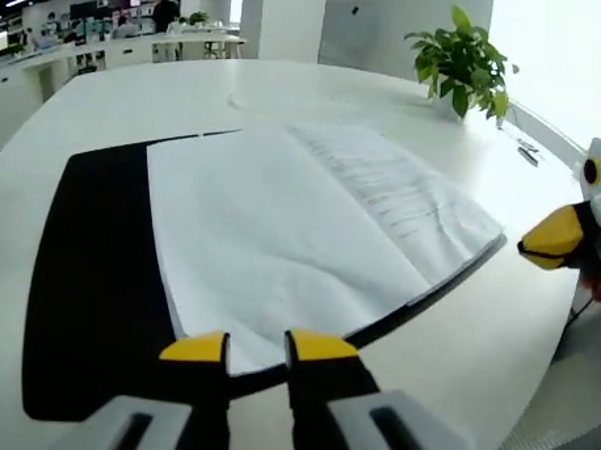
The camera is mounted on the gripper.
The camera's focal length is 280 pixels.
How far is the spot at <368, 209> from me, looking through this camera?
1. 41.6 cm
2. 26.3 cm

2

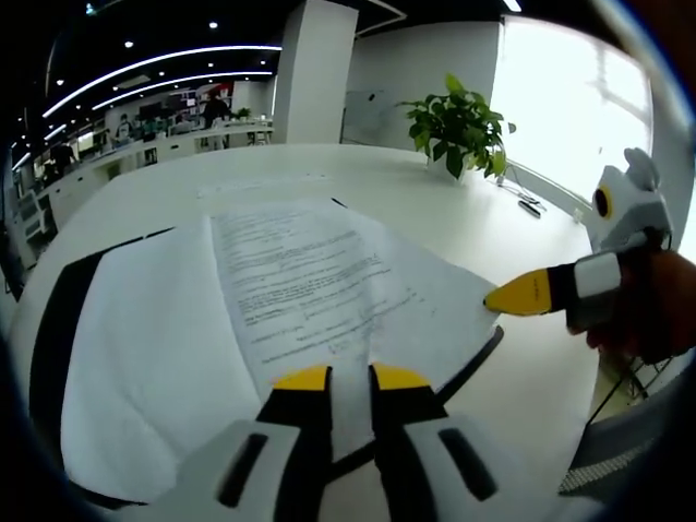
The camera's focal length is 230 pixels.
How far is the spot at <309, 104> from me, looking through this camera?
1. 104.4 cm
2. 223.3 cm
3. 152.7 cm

2

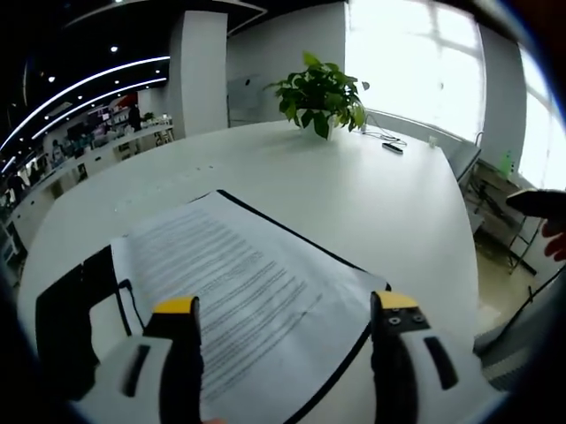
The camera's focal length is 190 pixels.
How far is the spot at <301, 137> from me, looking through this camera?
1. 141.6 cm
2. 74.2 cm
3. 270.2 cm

2

